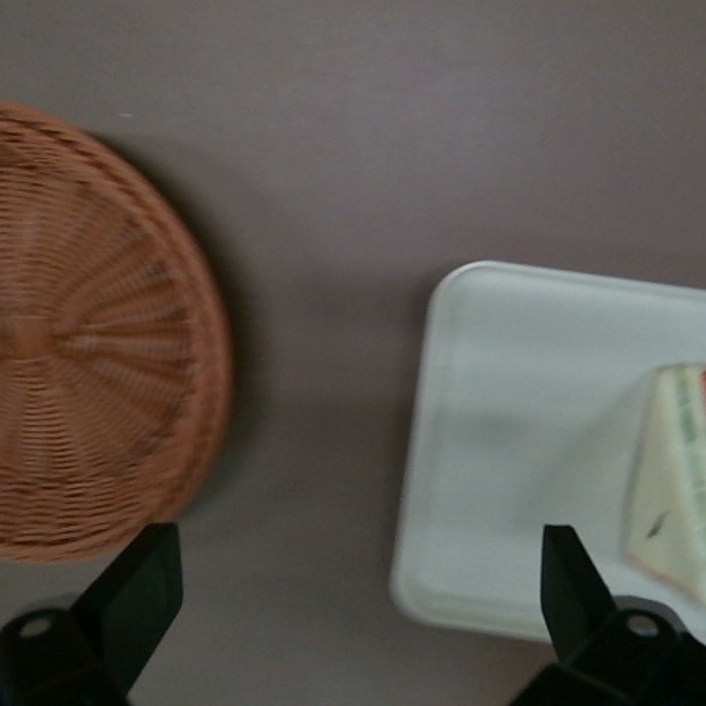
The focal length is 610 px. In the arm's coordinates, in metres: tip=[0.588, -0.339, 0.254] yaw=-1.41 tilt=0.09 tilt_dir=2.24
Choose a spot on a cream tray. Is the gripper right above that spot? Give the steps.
Cream tray: at (534, 422)
Where the gripper would land: (419, 336)
Offset right in the picture ≈ 0.078 m
Offset up in the picture ≈ -0.059 m
Picture right, in the arm's axes = (cos(yaw), sin(yaw)) = (cos(-1.41), sin(-1.41)) = (0.160, -0.987)
Picture up, in the arm's axes = (-sin(yaw), cos(yaw)) = (0.987, 0.160)
Move = offset right × picture right + offset up × picture up = 0.078 × (0.160, -0.987) + (-0.059) × (0.987, 0.160) = (-0.046, -0.086) m
New position = tip + move = (0.588, -0.339) + (-0.046, -0.086) = (0.542, -0.425) m
Distance to move = √((-0.046)² + (-0.086)²) = 0.098 m
Lined up (within 0.02 m)? 0.098 ≥ 0.02, so no
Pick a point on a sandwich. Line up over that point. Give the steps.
Sandwich: at (700, 487)
Where the gripper would land: (419, 336)
Offset right in the picture ≈ 0.166 m
Offset up in the picture ≈ -0.076 m
Picture right, in the arm's axes = (cos(yaw), sin(yaw)) = (cos(-1.41), sin(-1.41)) = (0.160, -0.987)
Picture up, in the arm's axes = (-sin(yaw), cos(yaw)) = (0.987, 0.160)
Move = offset right × picture right + offset up × picture up = 0.166 × (0.160, -0.987) + (-0.076) × (0.987, 0.160) = (-0.048, -0.176) m
New position = tip + move = (0.588, -0.339) + (-0.048, -0.176) = (0.540, -0.515) m
Distance to move = √((-0.048)² + (-0.176)²) = 0.182 m
Lined up before the move (within 0.02 m)? 0.182 ≥ 0.02, so no
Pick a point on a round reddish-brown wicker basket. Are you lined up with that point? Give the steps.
Round reddish-brown wicker basket: at (29, 327)
Where the gripper would land: (419, 336)
Offset right in the picture ≈ -0.260 m
Offset up in the picture ≈ 0.009 m
Picture right, in the arm's axes = (cos(yaw), sin(yaw)) = (cos(-1.41), sin(-1.41)) = (0.160, -0.987)
Picture up, in the arm's axes = (-sin(yaw), cos(yaw)) = (0.987, 0.160)
Move = offset right × picture right + offset up × picture up = -0.260 × (0.160, -0.987) + 0.009 × (0.987, 0.160) = (-0.033, 0.258) m
New position = tip + move = (0.588, -0.339) + (-0.033, 0.258) = (0.555, -0.081) m
Distance to move = √((-0.033)² + 0.258²) = 0.260 m
Lined up (within 0.02 m)? 0.260 ≥ 0.02, so no
